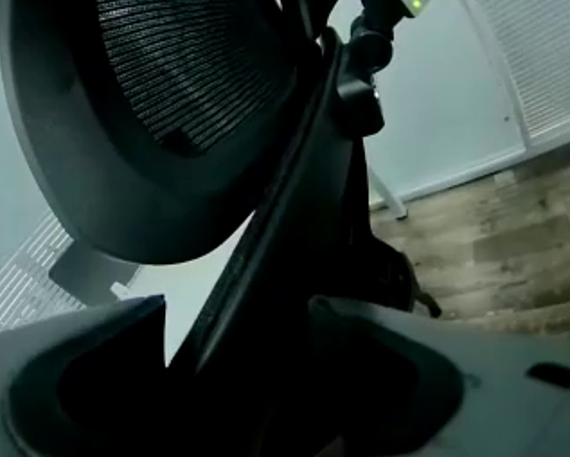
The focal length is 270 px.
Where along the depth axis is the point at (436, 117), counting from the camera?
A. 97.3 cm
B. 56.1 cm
A

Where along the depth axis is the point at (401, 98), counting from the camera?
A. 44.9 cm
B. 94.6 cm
B

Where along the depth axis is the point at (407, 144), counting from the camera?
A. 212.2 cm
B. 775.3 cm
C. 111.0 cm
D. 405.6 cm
C

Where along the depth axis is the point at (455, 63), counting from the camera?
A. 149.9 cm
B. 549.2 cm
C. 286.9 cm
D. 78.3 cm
D

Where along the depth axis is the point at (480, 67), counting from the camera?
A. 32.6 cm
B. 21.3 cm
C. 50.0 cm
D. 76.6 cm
D

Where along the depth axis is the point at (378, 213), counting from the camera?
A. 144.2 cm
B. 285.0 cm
A

